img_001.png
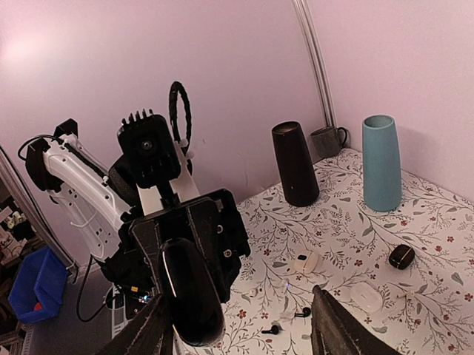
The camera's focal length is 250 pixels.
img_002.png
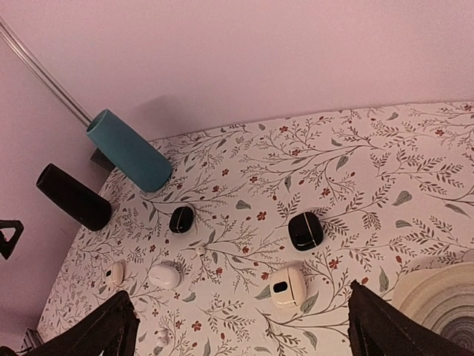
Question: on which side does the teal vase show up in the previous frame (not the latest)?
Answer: right

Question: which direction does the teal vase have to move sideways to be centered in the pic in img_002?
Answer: right

